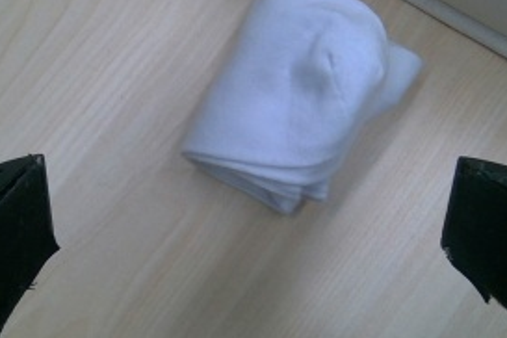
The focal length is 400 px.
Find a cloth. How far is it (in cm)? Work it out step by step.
Position in the image: (298, 93)
Endpoints: (227, 56), (361, 128)
Apparent span = √((361 − 227)² + (128 − 56)²) = 152 px
Physical span ≈ 6.3 cm
Depth = focal length × physical span / apparent span = 400 × 6.3 / 152 = 16.6 cm
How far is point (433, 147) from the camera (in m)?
0.192
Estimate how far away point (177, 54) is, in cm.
21.6
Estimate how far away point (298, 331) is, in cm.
18.4
